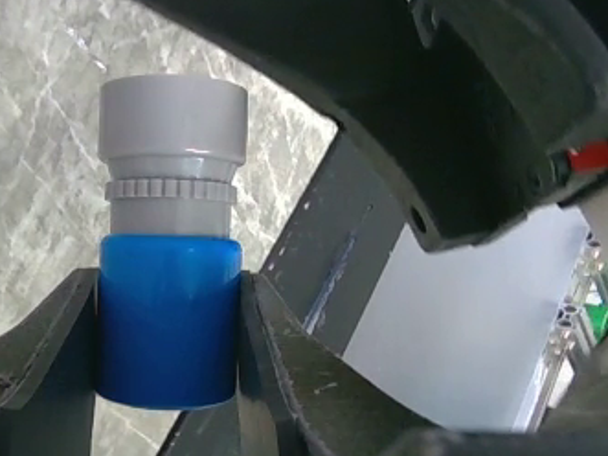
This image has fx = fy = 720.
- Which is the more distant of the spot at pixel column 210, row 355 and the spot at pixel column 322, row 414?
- Farther: the spot at pixel column 210, row 355
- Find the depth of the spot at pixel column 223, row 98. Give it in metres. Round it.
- I'd estimate 0.13m.
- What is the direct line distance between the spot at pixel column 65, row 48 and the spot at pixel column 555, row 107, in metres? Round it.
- Roughly 0.29m in a straight line.
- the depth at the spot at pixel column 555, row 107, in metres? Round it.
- The spot at pixel column 555, row 107 sits about 0.11m away.
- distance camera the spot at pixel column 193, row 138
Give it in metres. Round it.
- 0.13m, roughly.
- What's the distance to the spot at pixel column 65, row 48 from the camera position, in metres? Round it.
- Depth: 0.34m.
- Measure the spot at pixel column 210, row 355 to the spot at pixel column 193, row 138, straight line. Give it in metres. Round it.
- It comes to 0.04m.
